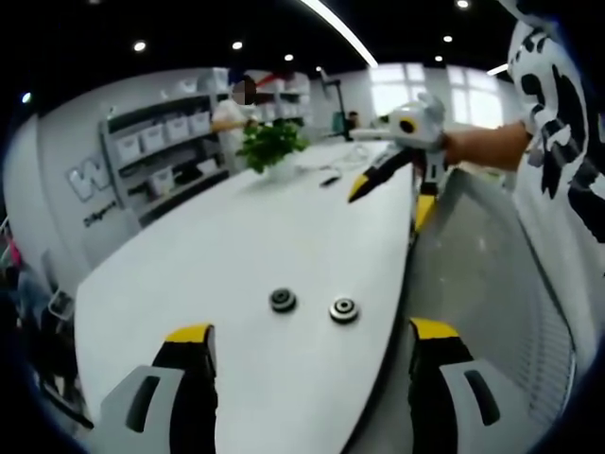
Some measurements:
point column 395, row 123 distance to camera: 9 inches
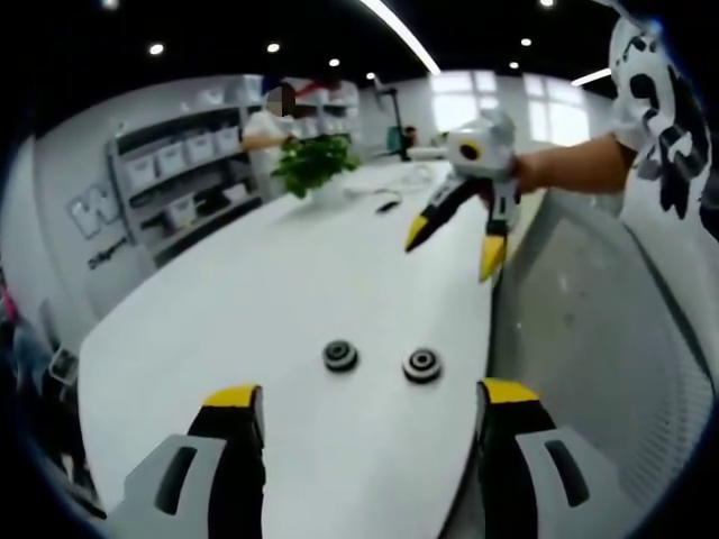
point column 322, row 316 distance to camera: 15 inches
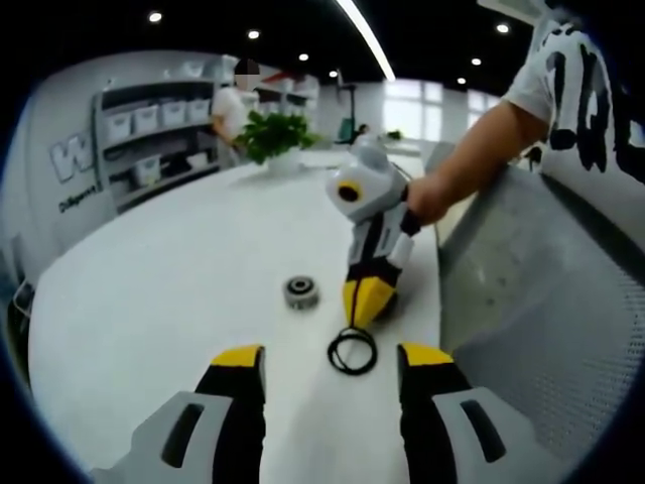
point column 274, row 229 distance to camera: 17 inches
